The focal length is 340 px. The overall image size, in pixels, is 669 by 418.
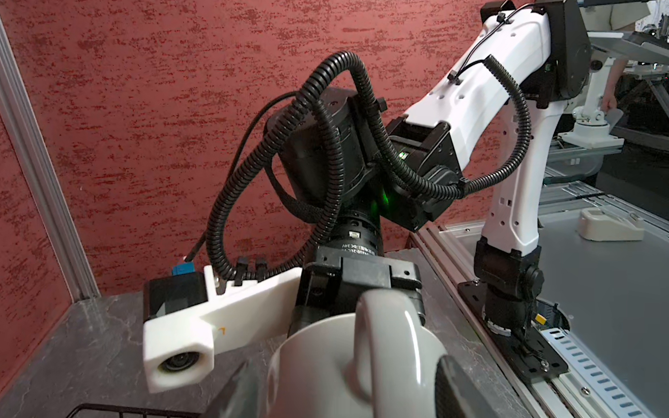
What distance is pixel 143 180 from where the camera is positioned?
27.65 inches

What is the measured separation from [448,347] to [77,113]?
751 mm

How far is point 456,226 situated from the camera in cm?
84.2

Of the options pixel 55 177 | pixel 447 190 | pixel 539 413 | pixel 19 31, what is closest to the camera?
pixel 447 190

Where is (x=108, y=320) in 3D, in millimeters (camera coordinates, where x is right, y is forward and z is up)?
(-412, 659, -187)

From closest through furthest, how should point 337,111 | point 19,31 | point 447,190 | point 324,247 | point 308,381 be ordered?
point 308,381 < point 324,247 < point 337,111 < point 447,190 < point 19,31

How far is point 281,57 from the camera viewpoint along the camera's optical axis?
649mm

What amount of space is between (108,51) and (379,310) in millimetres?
714

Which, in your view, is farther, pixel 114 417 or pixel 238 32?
pixel 238 32

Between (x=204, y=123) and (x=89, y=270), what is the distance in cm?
38.8

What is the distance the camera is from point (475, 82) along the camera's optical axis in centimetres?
30.7

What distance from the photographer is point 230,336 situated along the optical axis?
0.196 m

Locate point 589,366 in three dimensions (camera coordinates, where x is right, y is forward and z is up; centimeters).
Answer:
(35.7, 48.4, -20.4)

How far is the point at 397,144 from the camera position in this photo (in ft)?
0.952

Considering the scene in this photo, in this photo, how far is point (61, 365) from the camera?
57.7 centimetres

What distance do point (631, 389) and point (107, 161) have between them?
2.991 ft

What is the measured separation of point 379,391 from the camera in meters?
0.087

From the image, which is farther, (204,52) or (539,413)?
(204,52)

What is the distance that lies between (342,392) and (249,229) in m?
0.698

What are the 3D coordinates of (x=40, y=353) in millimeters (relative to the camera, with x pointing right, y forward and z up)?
(-482, 600, -219)

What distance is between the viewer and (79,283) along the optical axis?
74.3cm

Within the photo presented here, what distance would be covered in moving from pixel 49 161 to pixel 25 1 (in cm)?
25.7

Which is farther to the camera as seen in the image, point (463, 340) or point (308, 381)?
point (463, 340)
